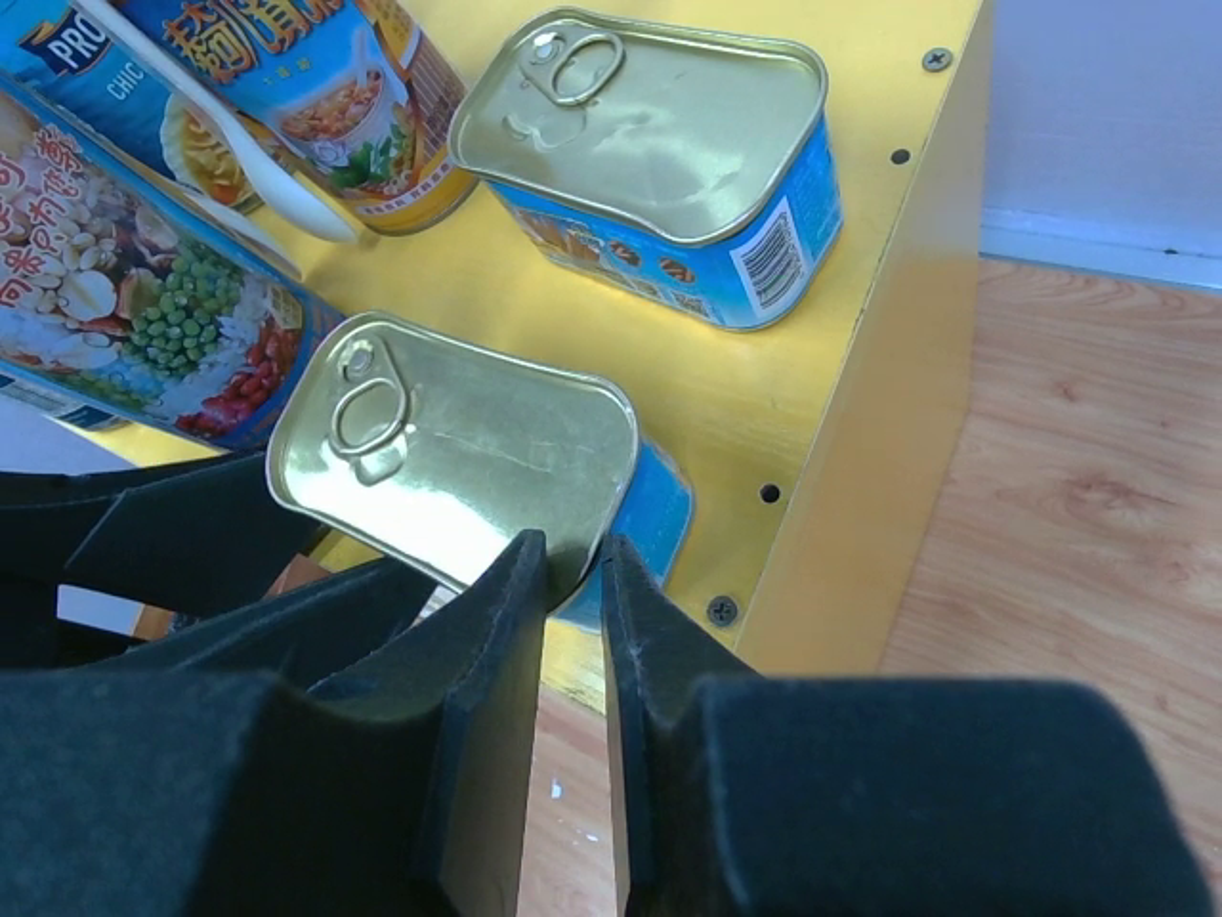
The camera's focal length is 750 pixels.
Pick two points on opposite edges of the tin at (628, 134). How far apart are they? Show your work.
Real size ≈ 10.7 cm
Endpoints: (482, 78), (840, 216)
Apparent size = √((840 − 482)² + (216 − 78)²) = 384 px
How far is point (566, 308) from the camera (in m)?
0.23
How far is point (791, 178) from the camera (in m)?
0.17
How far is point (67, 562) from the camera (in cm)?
20.0
